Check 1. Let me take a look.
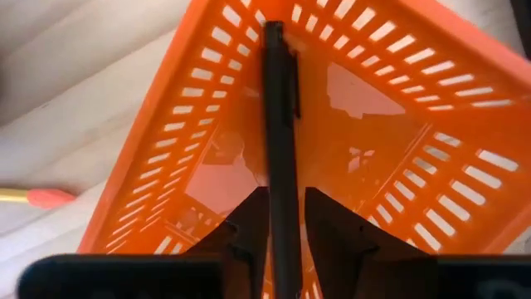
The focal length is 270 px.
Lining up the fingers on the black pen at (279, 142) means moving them 0.1 inches to the left and 0.7 inches up.
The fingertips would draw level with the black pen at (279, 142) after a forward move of 0.7 inches.
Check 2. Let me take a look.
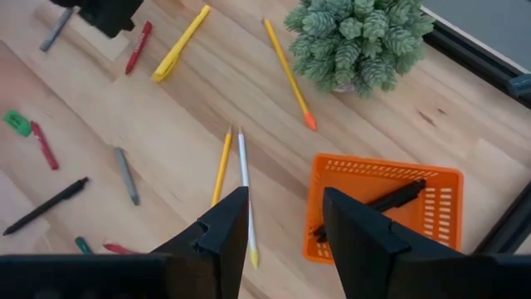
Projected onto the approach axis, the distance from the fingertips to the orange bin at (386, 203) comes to 7.2 inches.
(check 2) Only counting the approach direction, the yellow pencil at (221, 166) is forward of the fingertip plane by 9.2 inches.
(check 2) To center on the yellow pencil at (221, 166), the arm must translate left.
